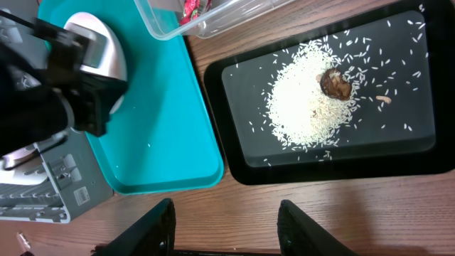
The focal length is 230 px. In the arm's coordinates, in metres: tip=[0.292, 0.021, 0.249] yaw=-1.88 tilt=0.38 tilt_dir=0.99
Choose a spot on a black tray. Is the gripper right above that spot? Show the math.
Black tray: pixel (409, 155)
Spot straight below the gripper: (292, 97)
Error right in the image ≈ 0.148 m
Error up in the image ≈ -0.062 m
Image right, in the arm's axes = (cos(yaw), sin(yaw)) = (cos(-1.88), sin(-1.88)) = (-0.304, -0.953)
Image up, in the arm's axes = (-sin(yaw), cos(yaw)) = (0.953, -0.304)
Move = error right × image right + error up × image up = 0.148 × (-0.304, -0.953) + (-0.062) × (0.953, -0.304) = (-0.104, -0.122) m
Goal = tip + move = (0.292, 0.021) + (-0.104, -0.122) = (0.188, -0.101) m
Length of the move = √((-0.104)² + (-0.122)²) = 0.160 m
Lined up (within 0.02 m)? 0.160 ≥ 0.02, so no
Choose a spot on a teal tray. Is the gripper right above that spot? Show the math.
Teal tray: pixel (157, 151)
Spot straight below the gripper: (292, 97)
Error right in the image ≈ -0.244 m
Error up in the image ≈ -0.126 m
Image right, in the arm's axes = (cos(yaw), sin(yaw)) = (cos(-1.88), sin(-1.88)) = (-0.304, -0.953)
Image up, in the arm's axes = (-sin(yaw), cos(yaw)) = (0.953, -0.304)
Move = error right × image right + error up × image up = -0.244 × (-0.304, -0.953) + (-0.126) × (0.953, -0.304) = (-0.046, 0.271) m
Goal = tip + move = (0.292, 0.021) + (-0.046, 0.271) = (0.246, 0.292) m
Length of the move = √((-0.046)² + 0.271²) = 0.275 m
Lined up (within 0.02 m)? 0.275 ≥ 0.02, so no
